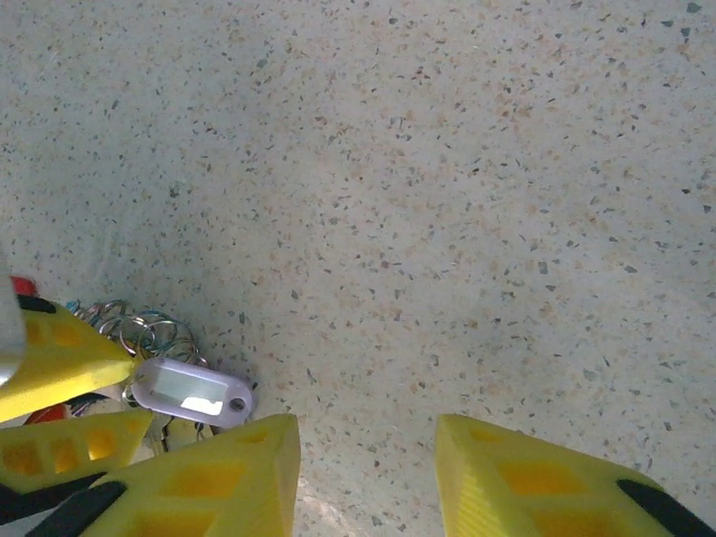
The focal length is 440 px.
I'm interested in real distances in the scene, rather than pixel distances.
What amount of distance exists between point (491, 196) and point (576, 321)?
0.06 meters

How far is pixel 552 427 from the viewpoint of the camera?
0.15 metres

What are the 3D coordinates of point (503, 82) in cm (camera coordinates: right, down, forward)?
(5.6, -7.5, 17.0)

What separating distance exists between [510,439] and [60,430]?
131mm

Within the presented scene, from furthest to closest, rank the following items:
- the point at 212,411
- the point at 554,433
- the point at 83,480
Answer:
1. the point at 212,411
2. the point at 554,433
3. the point at 83,480

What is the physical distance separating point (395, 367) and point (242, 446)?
0.10m

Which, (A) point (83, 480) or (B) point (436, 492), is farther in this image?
(B) point (436, 492)

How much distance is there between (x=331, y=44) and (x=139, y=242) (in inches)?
5.10

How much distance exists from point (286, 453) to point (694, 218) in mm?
152

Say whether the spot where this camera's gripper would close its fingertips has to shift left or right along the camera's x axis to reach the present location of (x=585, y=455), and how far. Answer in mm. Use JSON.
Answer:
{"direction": "right", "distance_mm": 36}

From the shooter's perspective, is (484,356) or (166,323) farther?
(166,323)

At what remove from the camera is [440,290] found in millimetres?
168

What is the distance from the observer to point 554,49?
166 millimetres

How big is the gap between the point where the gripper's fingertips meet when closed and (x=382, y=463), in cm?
8.4

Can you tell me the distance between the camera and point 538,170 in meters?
0.16

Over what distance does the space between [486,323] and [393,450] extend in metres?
0.06

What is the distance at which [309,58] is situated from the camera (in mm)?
196

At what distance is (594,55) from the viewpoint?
162 millimetres

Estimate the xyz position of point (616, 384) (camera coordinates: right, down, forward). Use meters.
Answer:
(0.088, 0.038, 0.148)

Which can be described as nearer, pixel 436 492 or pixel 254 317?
pixel 436 492

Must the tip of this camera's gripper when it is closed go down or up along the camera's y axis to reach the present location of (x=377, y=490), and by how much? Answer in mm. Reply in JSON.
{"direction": "down", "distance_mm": 49}

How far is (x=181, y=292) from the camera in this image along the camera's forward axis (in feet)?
0.66

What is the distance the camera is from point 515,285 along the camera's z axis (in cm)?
16.1

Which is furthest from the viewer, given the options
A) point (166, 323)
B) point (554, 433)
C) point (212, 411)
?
point (166, 323)

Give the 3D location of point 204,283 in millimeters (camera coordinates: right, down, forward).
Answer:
(-71, 5, 198)

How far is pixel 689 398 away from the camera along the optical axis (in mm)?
141

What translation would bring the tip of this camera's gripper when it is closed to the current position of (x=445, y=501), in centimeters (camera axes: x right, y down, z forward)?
(1.6, 1.1, -0.7)
